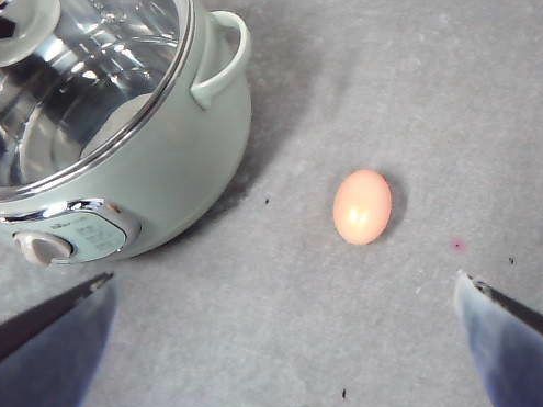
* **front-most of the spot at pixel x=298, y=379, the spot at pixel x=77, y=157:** The spot at pixel x=298, y=379.
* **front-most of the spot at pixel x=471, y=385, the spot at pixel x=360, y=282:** The spot at pixel x=471, y=385.
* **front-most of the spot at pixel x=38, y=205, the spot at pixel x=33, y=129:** The spot at pixel x=38, y=205.
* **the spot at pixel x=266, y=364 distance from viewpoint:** 0.365 m.
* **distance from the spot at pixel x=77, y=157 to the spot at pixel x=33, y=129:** 0.044 m.
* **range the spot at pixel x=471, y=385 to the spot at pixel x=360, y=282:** 0.100 m.
